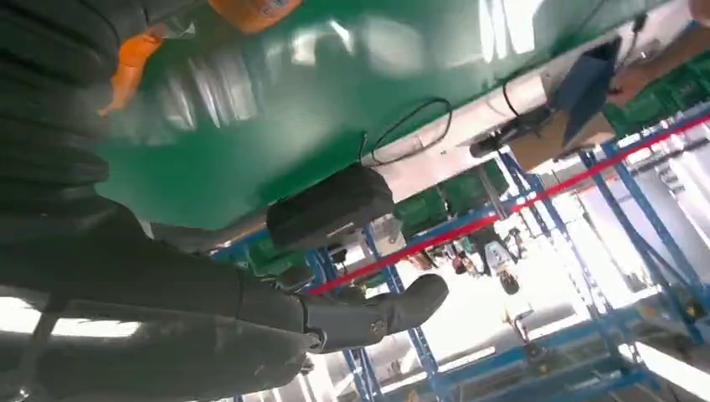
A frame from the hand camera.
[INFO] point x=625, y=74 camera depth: 0.878 m
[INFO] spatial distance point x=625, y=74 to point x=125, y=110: 1.055 m
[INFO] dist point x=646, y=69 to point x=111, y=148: 1.110 m
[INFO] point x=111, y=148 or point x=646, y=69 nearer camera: point x=111, y=148
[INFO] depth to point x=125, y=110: 0.363 m
